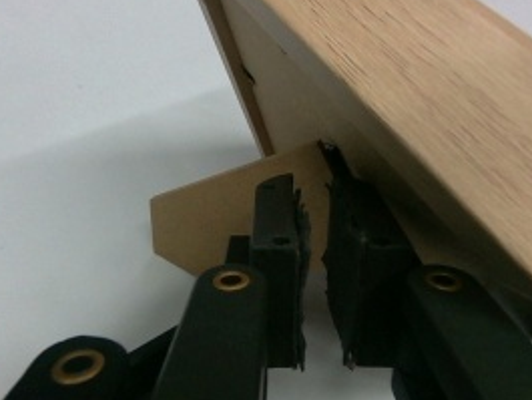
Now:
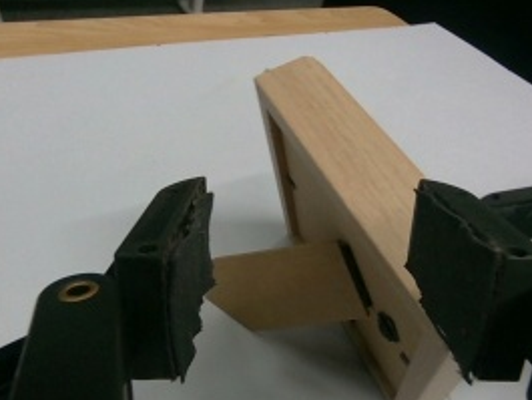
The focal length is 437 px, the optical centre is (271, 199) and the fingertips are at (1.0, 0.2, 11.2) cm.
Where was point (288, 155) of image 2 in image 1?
[238, 34]
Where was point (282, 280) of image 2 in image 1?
[239, 209]
